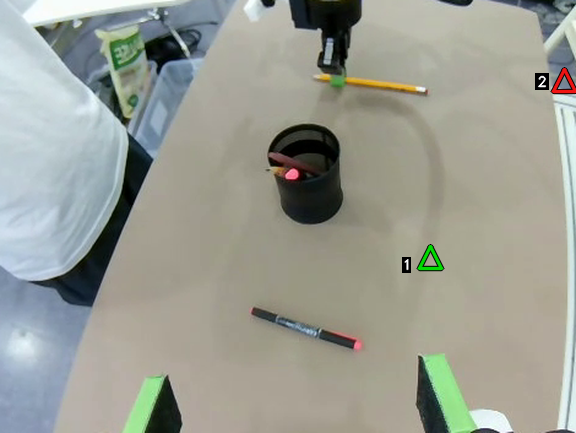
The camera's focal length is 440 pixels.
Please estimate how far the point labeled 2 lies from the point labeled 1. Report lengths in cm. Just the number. 192.4
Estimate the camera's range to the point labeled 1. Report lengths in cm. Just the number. 52.8
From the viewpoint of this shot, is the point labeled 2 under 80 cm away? Nope.
